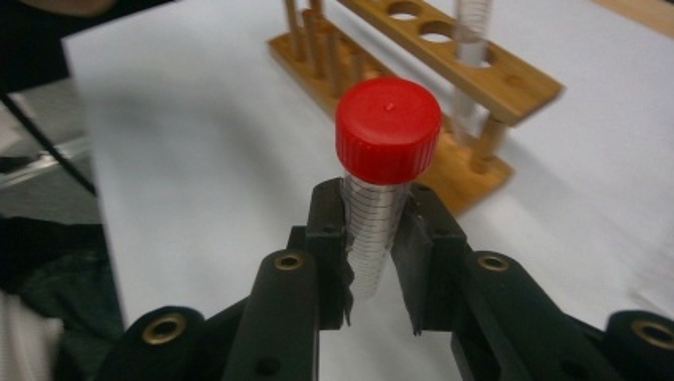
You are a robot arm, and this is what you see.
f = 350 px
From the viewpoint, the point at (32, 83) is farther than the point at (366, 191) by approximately 104.6 centimetres.
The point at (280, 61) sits 32.4 centimetres from the camera.
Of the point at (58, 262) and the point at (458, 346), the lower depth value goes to the point at (458, 346).
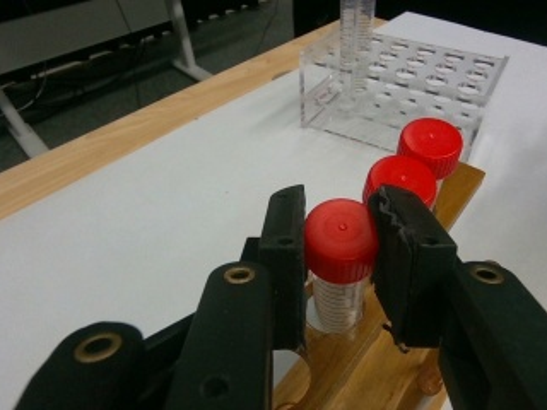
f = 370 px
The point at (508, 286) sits 6.3 centimetres from the camera.
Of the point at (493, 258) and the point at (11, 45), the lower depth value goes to the point at (493, 258).
